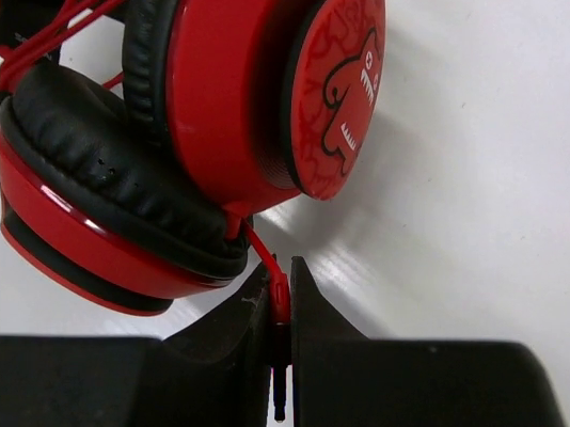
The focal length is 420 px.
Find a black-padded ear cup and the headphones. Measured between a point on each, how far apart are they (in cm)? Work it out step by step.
Black-padded ear cup: at (62, 122), depth ~ 10.0 cm
Headphones: at (252, 56), depth ~ 10.1 cm
Offset across the image ~ 4.9 cm
Depth offset = 10.1 - 10.0 = 0.1 cm
Distance = sqrt(offset across the image**2 + depth offset**2) = sqrt(4.9**2 + 0.1**2) = 4.9 cm
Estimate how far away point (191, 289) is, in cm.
12.0
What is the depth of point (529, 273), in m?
0.189
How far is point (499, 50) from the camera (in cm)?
21.5
